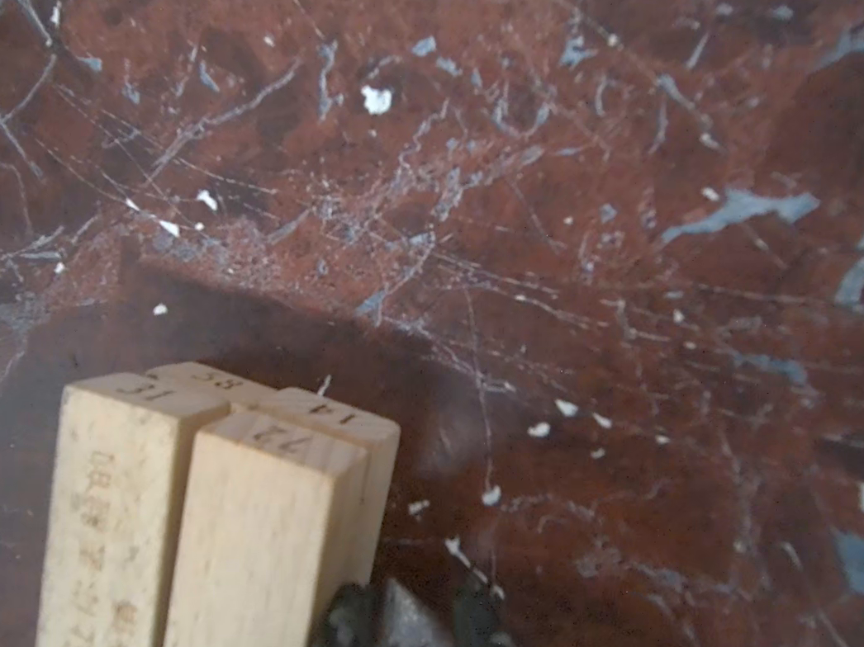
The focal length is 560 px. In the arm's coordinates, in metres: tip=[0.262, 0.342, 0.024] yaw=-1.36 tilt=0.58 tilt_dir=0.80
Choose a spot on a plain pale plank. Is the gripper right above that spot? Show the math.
Plain pale plank: pixel (272, 482)
Spot straight below the gripper: (422, 572)
Error right in the picture: about -0.015 m
Error up in the picture: about 0.024 m
Picture right, in the arm's axes = (cos(yaw), sin(yaw)) = (cos(-1.36), sin(-1.36)) = (0.209, -0.978)
Picture up, in the arm's axes = (-sin(yaw), cos(yaw)) = (0.978, 0.209)
Move = error right * picture right + error up * picture up = -0.015 * (0.209, -0.978) + 0.024 * (0.978, 0.209) = (0.020, 0.020) m
Goal = tip + move = (0.262, 0.342) + (0.020, 0.020) = (0.282, 0.362) m
Distance to move = sqrt(0.020^2 + 0.020^2) = 0.028 m
Lined up (within 0.02 m)? 0.028 >= 0.02, so no
